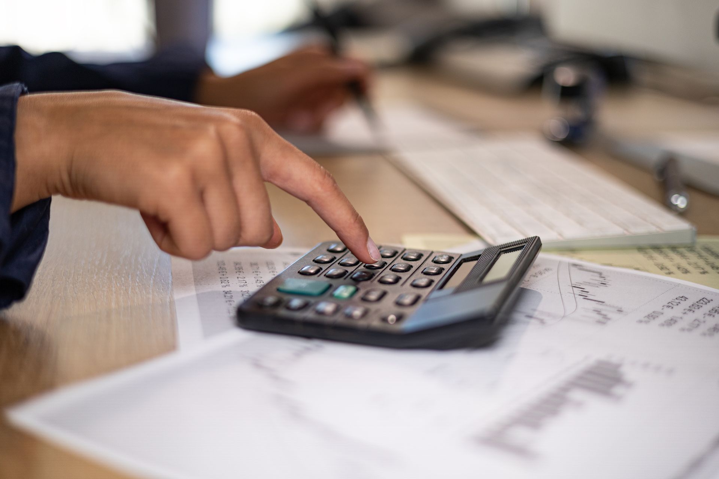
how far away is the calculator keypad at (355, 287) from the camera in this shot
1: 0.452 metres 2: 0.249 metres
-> 1
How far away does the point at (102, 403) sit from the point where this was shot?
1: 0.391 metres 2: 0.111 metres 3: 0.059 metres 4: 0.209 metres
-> 1
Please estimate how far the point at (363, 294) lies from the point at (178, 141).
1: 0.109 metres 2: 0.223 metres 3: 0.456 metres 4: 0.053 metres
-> 1
